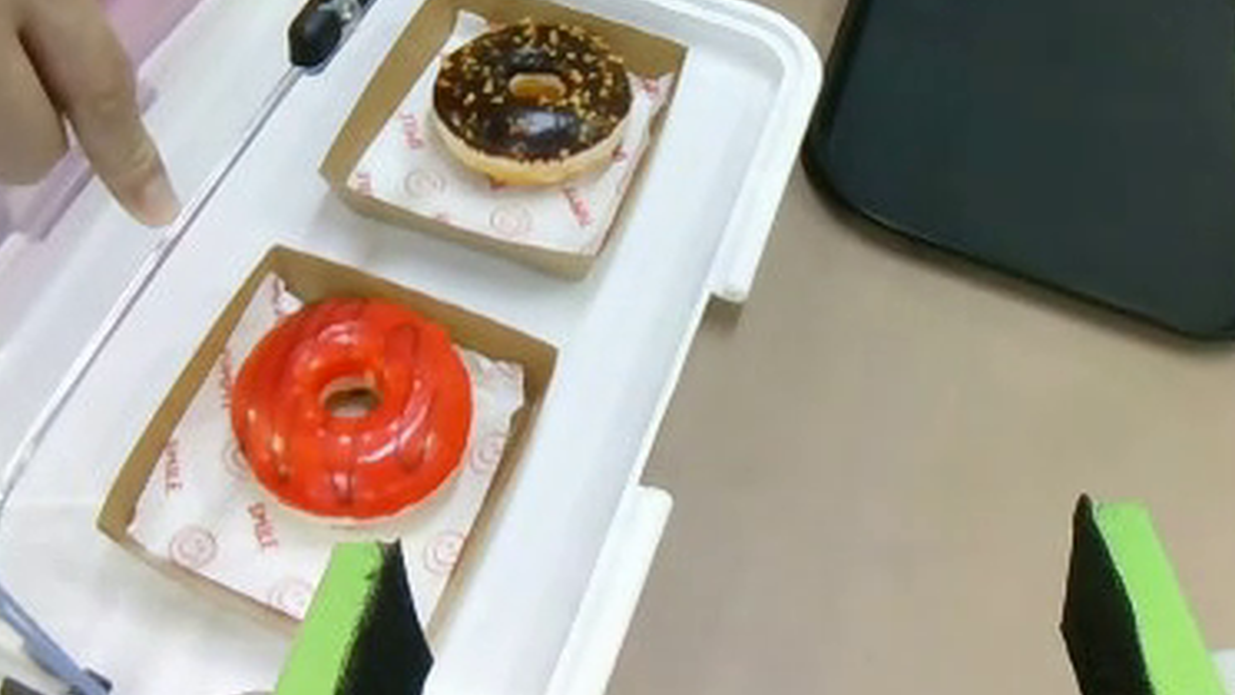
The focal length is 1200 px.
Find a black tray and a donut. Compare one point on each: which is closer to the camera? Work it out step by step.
Black tray: pixel (1051, 87), depth ~ 65.3 cm
Donut: pixel (352, 402), depth ~ 45.8 cm
Depths: 45.8 < 65.3
Answer: donut
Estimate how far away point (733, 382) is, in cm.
50.9
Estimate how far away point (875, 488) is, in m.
0.483
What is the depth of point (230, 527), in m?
0.432
